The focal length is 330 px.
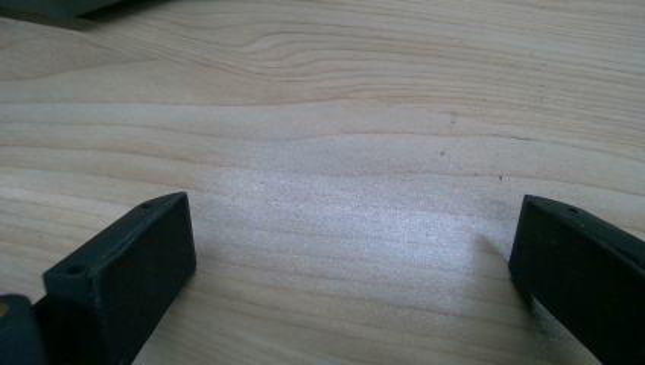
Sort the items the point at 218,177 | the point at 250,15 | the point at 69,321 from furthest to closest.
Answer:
the point at 250,15 → the point at 218,177 → the point at 69,321

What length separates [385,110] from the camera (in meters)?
0.160

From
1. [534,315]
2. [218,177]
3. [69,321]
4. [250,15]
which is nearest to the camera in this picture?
[69,321]

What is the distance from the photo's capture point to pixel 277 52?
180 mm

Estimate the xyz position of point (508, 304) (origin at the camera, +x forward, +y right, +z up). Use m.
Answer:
(0.119, 0.068, -0.044)

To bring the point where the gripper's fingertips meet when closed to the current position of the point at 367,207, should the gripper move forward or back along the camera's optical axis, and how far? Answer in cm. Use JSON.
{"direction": "forward", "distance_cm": 2.5}

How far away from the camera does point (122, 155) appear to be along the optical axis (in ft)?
0.502

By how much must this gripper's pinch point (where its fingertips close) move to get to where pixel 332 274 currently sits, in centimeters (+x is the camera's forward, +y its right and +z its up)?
(1.4, -0.5, -2.8)

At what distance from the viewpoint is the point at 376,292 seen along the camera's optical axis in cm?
12.3

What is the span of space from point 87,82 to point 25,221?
7.8 centimetres

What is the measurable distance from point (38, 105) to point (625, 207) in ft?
0.904

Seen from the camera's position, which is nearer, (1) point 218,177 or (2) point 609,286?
(2) point 609,286

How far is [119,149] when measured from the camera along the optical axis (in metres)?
0.155

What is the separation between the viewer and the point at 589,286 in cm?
7.1

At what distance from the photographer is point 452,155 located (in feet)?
0.483

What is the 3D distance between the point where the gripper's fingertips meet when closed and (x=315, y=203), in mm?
29

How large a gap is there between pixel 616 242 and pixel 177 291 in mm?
104

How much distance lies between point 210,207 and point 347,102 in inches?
3.19

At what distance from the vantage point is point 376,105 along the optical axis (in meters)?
0.161

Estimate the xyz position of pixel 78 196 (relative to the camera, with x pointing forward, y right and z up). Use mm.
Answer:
(144, -107, -6)

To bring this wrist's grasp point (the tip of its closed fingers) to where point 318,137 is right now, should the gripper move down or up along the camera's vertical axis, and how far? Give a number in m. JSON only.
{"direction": "up", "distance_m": 0.028}

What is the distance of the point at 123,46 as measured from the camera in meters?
0.186

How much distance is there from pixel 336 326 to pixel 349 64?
12.7 centimetres

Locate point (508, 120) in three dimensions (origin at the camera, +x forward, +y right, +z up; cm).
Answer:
(15.5, 8.8, 2.9)

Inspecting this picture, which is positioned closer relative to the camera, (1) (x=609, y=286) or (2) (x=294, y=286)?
(1) (x=609, y=286)

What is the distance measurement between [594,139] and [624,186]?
0.080 feet

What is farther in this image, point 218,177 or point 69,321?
point 218,177
